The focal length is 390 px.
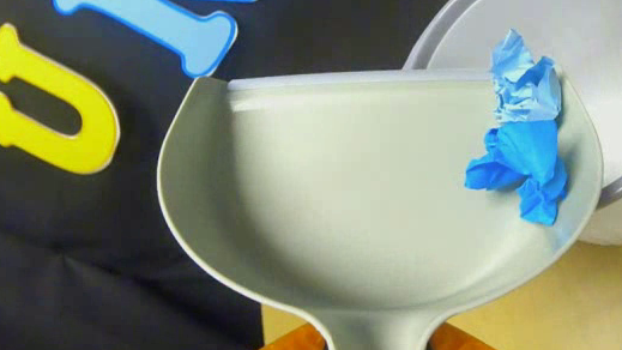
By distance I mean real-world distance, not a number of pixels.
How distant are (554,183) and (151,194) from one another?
72.9 centimetres

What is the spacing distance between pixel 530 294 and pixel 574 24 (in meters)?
0.318

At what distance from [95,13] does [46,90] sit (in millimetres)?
192

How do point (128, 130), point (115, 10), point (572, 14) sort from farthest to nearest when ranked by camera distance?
point (128, 130) > point (115, 10) > point (572, 14)

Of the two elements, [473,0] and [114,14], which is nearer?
[473,0]

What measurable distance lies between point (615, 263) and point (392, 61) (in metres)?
0.421

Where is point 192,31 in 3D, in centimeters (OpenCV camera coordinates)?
(-16.8, -21.5, 47.1)

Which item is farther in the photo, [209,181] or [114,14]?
[114,14]

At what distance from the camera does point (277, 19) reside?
1.527ft

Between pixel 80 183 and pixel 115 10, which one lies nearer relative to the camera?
pixel 115 10

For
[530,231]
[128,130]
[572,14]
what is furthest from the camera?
[128,130]

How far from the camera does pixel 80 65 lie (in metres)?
0.493

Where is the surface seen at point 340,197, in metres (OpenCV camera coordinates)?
(0.012, 0.011, 0.161)

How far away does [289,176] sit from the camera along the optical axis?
17.0 cm

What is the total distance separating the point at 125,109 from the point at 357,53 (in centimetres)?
38.4

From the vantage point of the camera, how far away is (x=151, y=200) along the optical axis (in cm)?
73.9

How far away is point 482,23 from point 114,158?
642 millimetres

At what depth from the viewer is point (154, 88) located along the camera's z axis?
0.541m

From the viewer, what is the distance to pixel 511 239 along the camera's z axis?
136mm

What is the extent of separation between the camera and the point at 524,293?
1.185 ft

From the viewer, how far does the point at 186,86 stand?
0.544 meters

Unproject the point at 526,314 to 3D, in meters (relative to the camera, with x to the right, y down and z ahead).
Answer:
(0.229, 0.181, 0.348)

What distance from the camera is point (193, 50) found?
1.629 ft
